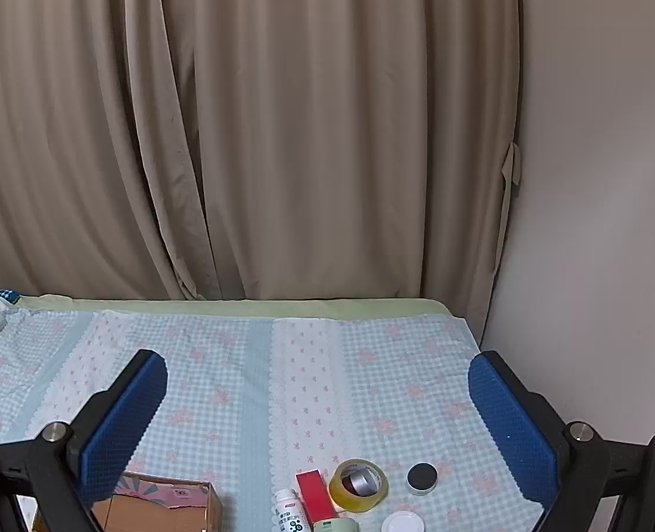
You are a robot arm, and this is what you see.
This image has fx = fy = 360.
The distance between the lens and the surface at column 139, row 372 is 4 in.
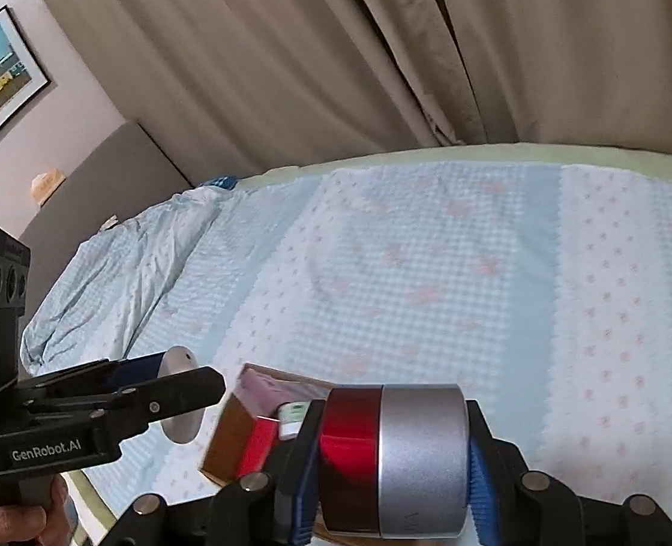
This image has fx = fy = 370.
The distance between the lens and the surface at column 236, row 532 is 2 in.
